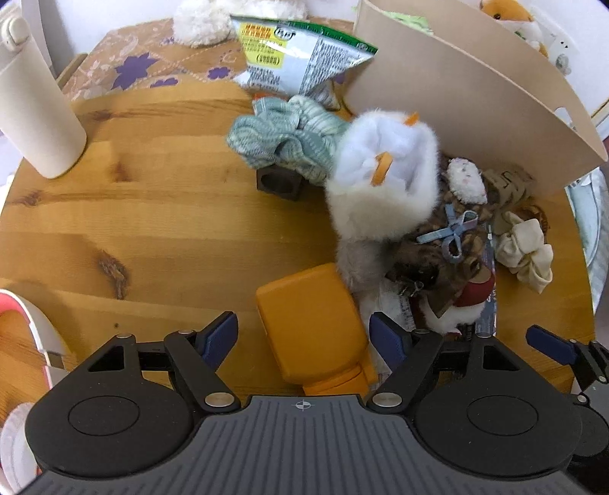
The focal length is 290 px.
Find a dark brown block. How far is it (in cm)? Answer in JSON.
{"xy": [279, 185], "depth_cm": 20.1}
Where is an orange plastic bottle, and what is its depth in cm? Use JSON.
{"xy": [312, 324], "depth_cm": 14.1}
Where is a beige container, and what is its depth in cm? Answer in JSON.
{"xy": [456, 99], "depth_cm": 17.3}
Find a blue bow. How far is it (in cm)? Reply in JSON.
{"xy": [449, 236], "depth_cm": 13.8}
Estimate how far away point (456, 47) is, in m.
0.131
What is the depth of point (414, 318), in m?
0.169
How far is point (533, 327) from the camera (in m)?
0.183
